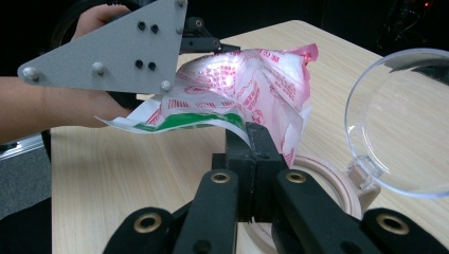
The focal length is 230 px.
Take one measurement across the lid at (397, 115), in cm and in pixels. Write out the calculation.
Physical size: about 7.8 cm
Edge pixels: (397, 53), (397, 191)
Size in pixels = 191 - 53 = 138 px
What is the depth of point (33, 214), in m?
0.341
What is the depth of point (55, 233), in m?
0.238
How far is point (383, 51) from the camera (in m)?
1.519
